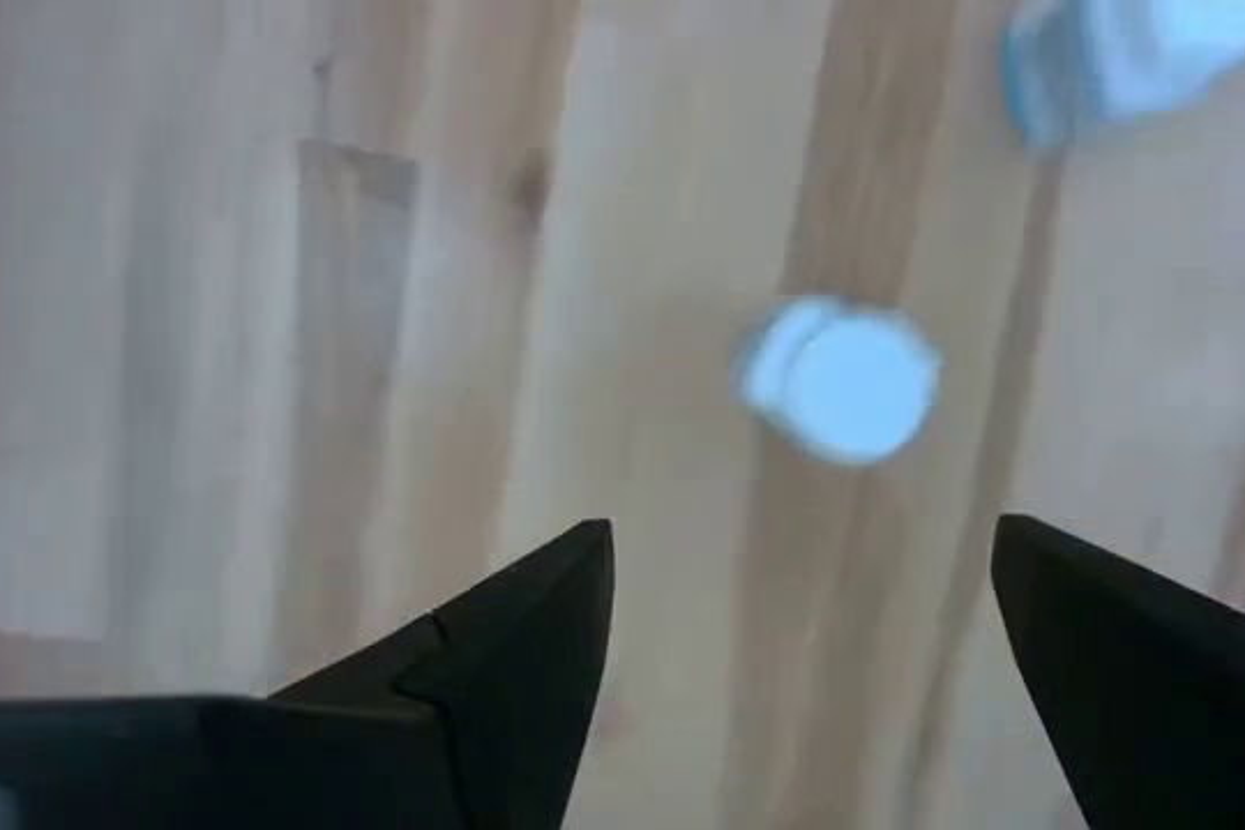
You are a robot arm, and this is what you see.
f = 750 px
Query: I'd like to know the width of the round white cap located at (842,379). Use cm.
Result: ~5.7 centimeters.
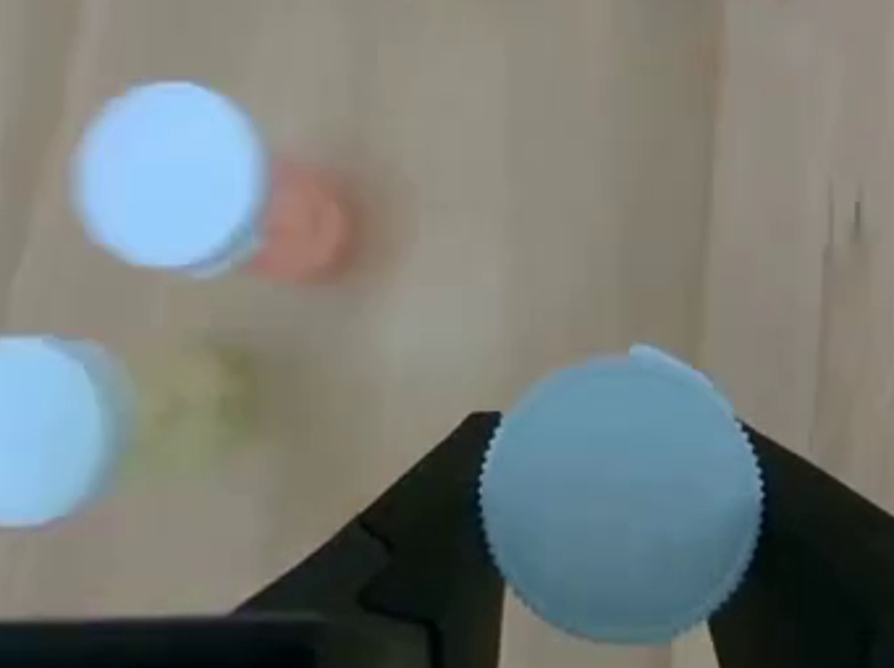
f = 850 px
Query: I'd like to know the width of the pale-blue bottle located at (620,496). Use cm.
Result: ~2.6 centimeters.
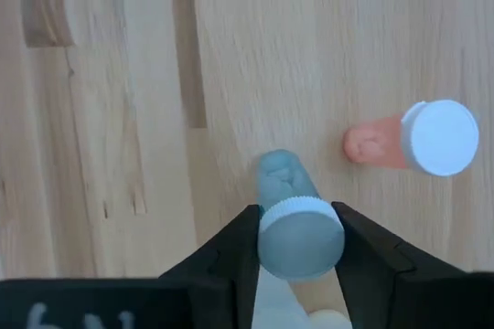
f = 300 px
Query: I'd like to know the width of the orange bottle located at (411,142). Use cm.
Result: ~2.3 centimeters.
